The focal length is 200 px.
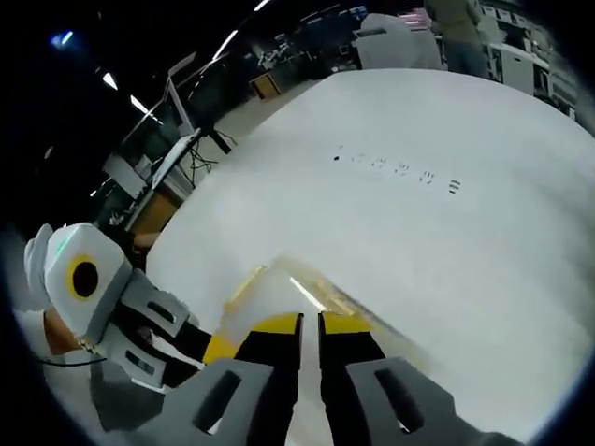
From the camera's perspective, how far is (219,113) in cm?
488.6

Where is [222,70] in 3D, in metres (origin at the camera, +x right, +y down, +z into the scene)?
(-2.227, -4.402, 4.142)

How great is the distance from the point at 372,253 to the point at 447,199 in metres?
0.12

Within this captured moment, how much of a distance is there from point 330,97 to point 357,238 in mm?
564

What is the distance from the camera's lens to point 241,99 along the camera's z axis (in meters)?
4.91

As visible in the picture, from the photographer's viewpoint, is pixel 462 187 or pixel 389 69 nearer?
pixel 462 187

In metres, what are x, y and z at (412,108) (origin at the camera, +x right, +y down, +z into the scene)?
(0.257, -0.263, 0.340)

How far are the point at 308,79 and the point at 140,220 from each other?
196.26 inches

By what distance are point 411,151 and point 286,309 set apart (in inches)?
12.01

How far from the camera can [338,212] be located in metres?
0.28

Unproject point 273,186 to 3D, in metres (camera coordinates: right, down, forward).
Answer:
(-0.048, -0.074, 0.394)

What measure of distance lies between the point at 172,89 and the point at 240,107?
546.9 cm

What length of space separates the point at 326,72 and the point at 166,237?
529.1 cm

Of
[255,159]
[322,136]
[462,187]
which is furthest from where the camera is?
[255,159]

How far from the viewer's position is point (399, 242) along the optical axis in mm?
206

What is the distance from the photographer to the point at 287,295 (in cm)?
23.9

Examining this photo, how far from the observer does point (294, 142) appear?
18.56 inches

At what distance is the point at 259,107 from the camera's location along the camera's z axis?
4477mm

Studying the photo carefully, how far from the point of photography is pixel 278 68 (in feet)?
13.31

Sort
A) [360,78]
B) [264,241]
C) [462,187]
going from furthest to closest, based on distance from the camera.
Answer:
[360,78]
[264,241]
[462,187]

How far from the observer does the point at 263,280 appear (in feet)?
0.89

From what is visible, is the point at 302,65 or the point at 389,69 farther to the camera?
the point at 302,65

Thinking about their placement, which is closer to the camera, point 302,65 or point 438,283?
point 438,283
